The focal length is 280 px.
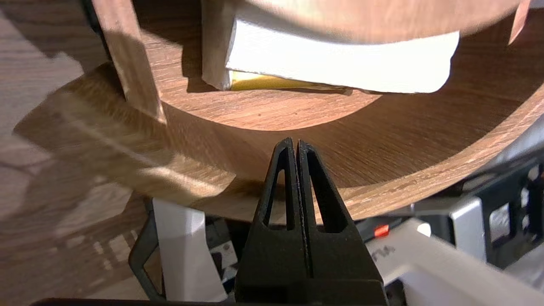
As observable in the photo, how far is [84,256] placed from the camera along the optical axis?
2.269 ft

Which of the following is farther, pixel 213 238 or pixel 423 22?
pixel 213 238

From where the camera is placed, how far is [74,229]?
66.0 centimetres

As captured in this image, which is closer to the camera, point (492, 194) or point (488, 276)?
point (488, 276)

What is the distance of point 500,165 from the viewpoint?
0.423 meters

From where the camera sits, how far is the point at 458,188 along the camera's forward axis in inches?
15.62

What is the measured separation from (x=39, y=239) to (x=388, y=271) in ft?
2.474

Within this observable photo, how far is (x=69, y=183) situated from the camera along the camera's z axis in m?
0.619

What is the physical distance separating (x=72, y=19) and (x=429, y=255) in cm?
68.3

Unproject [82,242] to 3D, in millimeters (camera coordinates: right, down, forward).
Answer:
(-469, 210, 678)

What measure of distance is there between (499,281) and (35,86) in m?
0.747

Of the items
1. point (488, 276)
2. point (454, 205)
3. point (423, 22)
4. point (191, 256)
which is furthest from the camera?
point (191, 256)

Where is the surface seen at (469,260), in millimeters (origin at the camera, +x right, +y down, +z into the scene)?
(198, 103, 270)

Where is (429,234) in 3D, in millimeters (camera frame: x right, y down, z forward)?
(203, 99, 348)

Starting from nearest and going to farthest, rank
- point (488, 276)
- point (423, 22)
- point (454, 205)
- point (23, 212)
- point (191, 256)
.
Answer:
point (423, 22) → point (488, 276) → point (454, 205) → point (191, 256) → point (23, 212)

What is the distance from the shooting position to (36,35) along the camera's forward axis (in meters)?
0.492

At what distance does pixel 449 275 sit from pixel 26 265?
855mm

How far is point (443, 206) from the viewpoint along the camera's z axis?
36.2 cm

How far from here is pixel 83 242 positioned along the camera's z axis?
26.77 inches

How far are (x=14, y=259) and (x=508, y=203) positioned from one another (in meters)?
0.985

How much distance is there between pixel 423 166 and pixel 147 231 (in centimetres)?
47.4

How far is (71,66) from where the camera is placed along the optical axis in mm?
533
